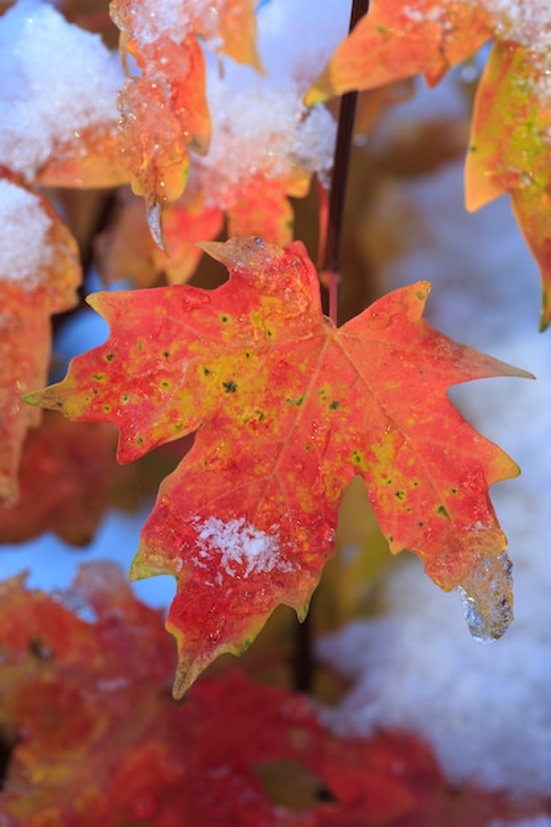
I'm about to grab the large autumn leaf at (291, 441). How wide is it? [mm] Answer in a sentence.
My estimate is 90 mm.
Say the depth of the large autumn leaf at (291, 441). [mm] Tell me briefly.
Looks like 231 mm.
Tell me how far into the scene the ice droplet at (488, 599) sits, measured from the camera. [mm] Tell me briefly.
Around 226 mm.
Looking at the picture, what's the actual width of the ice droplet at (488, 599)? [mm] Tell me briefly.
About 10 mm across.
